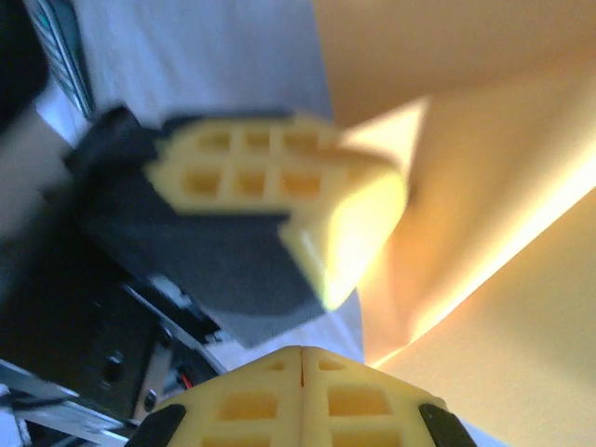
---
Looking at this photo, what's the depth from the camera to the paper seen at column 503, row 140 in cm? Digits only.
8.1
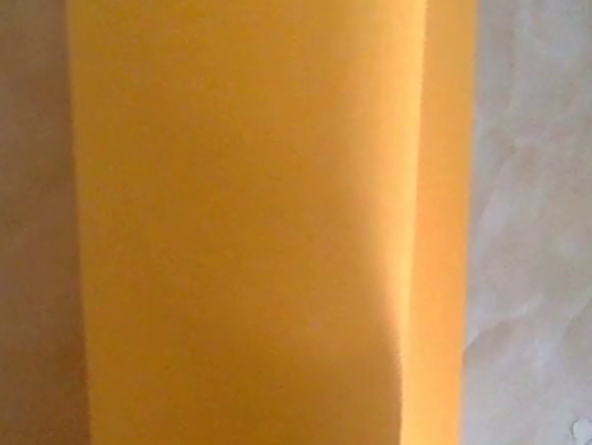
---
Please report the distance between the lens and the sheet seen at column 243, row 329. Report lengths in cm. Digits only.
5.5
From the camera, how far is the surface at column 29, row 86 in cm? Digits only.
7.7
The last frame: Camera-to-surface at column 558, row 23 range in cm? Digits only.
14.4
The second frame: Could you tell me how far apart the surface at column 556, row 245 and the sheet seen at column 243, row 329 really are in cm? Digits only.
10.9
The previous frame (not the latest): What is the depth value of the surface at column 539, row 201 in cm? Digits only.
7.9
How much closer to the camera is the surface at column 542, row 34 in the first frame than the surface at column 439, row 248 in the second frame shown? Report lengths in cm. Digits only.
5.3
